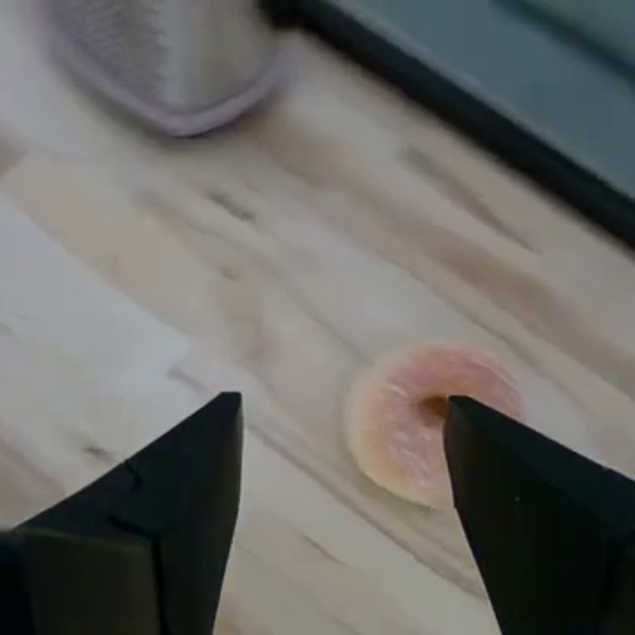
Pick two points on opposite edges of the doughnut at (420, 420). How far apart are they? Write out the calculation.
Real size ≈ 8.6 cm
Edge pixels: (375, 483), (473, 347)
Size in the image = √((473 − 375)² + (483 − 347)²) = 168 px
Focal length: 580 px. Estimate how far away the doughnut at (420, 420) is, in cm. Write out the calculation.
Distance = focal length × real size / size in the image = 580 × 8.6 / 168 = 29.7 cm
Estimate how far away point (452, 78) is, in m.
0.381
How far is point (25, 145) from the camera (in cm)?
33.7
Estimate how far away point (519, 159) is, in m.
0.379
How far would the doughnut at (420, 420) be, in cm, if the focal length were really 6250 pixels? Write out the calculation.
Distance = focal length × real size / size in the image = 6250 × 8.6 / 168 = 319.9 cm
